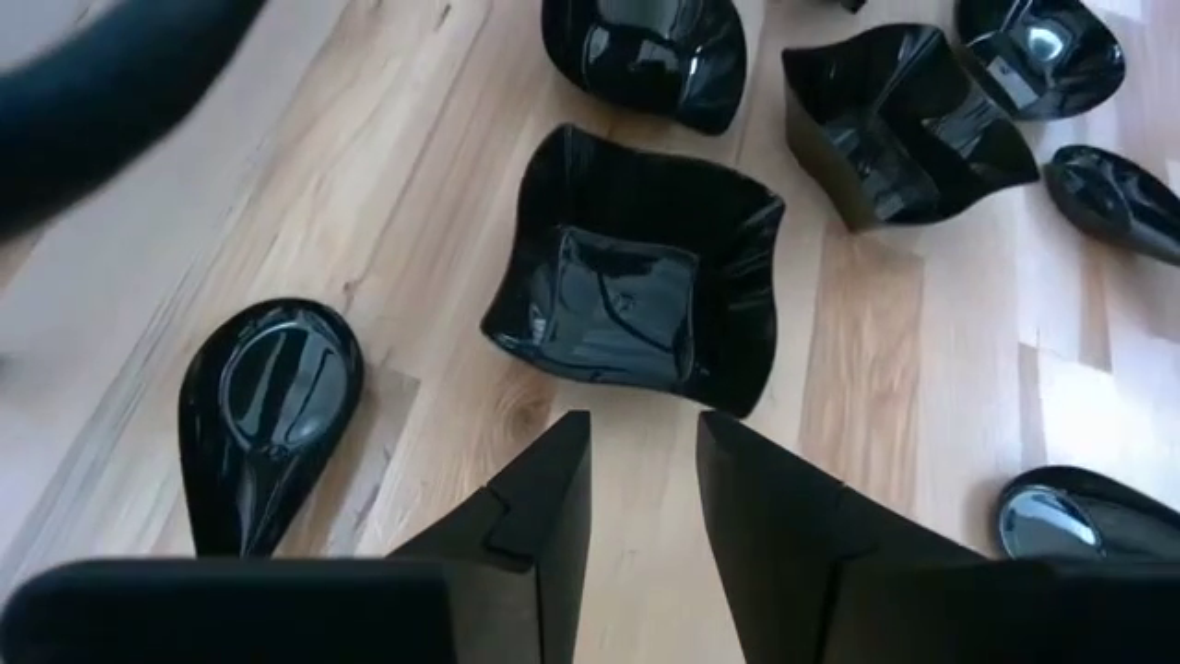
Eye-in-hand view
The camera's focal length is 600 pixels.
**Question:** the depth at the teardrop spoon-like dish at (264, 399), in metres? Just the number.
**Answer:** 0.177

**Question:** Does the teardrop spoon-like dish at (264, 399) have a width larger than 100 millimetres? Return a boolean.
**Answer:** false

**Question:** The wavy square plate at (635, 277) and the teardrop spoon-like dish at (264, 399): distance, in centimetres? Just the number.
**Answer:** 13.0

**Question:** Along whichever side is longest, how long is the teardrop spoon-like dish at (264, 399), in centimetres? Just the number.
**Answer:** 7.7

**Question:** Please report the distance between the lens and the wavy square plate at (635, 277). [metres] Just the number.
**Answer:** 0.224

